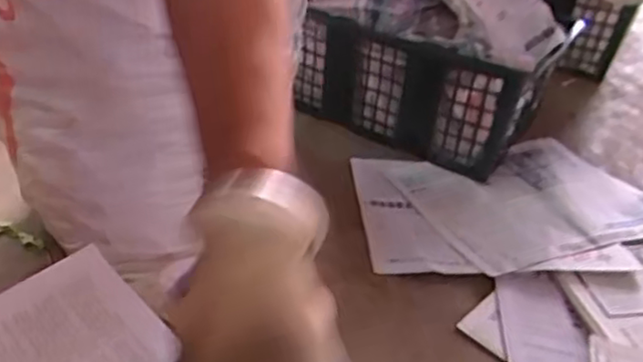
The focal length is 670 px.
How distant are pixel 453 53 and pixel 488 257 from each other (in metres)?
0.30

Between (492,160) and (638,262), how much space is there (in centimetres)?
24.7

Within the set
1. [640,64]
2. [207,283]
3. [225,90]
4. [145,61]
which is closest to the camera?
[207,283]

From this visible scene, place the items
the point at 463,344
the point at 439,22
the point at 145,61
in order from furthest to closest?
the point at 439,22 → the point at 463,344 → the point at 145,61

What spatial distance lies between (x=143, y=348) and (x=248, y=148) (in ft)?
0.86

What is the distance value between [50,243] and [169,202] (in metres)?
0.20

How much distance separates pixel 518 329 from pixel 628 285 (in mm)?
189

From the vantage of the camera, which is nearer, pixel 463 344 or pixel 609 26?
pixel 463 344

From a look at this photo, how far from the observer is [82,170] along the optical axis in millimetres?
704

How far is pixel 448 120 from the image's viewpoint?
3.506 feet

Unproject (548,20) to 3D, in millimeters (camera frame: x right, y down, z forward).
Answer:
(360, -258, 1098)

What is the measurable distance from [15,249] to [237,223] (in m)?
0.69

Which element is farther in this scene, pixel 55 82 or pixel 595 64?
pixel 595 64

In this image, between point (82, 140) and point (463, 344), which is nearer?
point (82, 140)

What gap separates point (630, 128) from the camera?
54.71 inches

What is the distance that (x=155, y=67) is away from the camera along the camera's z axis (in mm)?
661

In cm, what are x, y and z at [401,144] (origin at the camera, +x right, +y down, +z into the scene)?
(13.0, -6.2, 113.0)

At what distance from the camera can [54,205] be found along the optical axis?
76.3 centimetres

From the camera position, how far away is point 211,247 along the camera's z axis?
260mm

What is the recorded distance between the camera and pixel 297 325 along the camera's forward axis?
0.25 m

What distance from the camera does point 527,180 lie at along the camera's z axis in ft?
3.69

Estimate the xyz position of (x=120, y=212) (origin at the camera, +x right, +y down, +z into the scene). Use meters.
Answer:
(-0.230, 0.037, 0.744)

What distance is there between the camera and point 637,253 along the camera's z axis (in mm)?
984
